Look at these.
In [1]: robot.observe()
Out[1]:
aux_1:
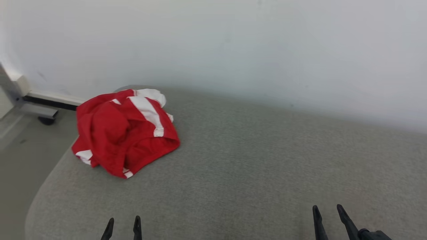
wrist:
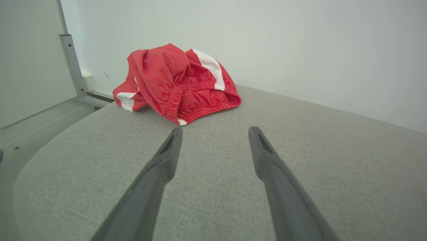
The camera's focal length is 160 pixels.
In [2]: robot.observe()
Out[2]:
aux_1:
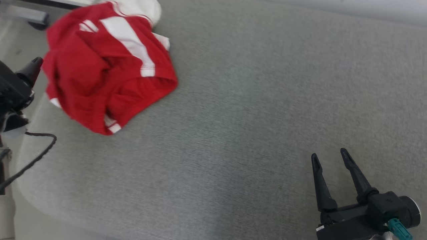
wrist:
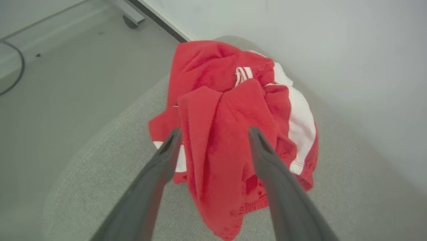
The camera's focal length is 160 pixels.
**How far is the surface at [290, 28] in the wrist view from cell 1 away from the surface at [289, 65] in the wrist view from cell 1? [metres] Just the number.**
0.131

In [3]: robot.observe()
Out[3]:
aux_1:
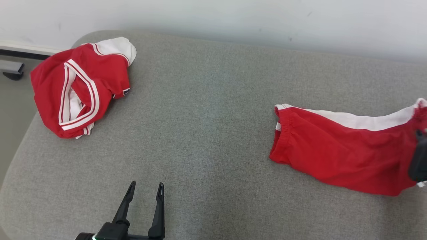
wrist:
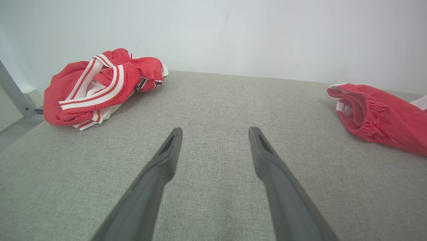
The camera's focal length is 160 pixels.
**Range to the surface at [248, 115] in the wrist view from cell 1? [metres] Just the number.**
0.344

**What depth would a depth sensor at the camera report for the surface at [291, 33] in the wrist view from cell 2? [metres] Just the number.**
0.430

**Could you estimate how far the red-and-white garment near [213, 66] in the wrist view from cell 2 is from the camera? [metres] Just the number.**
0.253

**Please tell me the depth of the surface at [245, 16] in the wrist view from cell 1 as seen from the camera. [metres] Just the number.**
0.584

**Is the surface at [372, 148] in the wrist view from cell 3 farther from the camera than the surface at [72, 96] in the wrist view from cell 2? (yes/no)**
no

